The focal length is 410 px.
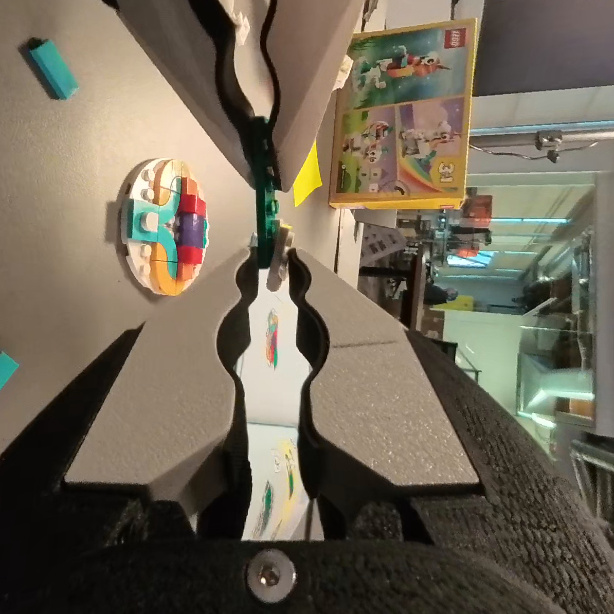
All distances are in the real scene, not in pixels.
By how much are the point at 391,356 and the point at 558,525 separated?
0.127 ft

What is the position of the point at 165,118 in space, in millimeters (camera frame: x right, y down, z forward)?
(-66, -88, 182)

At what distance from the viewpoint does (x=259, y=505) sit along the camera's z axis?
10.88 inches

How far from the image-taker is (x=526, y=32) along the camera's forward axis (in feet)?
5.780

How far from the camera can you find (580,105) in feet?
14.817

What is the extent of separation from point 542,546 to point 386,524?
0.021 metres

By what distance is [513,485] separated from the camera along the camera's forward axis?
6.8 cm

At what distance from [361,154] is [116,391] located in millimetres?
436

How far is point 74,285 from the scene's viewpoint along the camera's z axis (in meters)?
0.143

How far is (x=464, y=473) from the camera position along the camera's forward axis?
69 millimetres

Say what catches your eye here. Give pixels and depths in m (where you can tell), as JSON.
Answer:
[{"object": "yellow note", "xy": [307, 177]}, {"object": "open booklet", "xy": [273, 335], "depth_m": 0.326}, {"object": "plate", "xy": [264, 185], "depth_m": 0.129}, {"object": "lego box", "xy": [403, 115], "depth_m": 0.447}]

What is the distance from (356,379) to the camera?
8.5cm

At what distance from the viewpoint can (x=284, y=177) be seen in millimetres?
132

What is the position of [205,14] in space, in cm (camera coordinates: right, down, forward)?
(-2.6, -7.3, 9.8)
